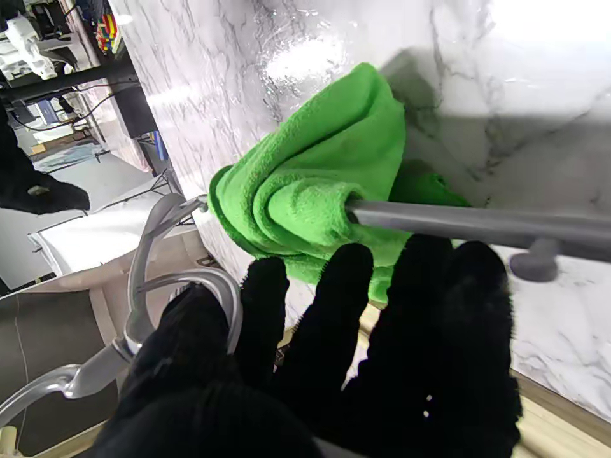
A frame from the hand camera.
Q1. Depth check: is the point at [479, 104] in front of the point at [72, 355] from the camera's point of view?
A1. yes

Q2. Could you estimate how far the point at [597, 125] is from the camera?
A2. 15.6 cm

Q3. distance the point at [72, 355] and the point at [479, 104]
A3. 86.7 cm

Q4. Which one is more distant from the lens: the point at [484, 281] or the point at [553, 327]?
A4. the point at [553, 327]

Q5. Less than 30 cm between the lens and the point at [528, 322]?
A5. yes

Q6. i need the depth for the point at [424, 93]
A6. 21.4 cm

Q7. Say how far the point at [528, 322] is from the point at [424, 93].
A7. 15.1 cm

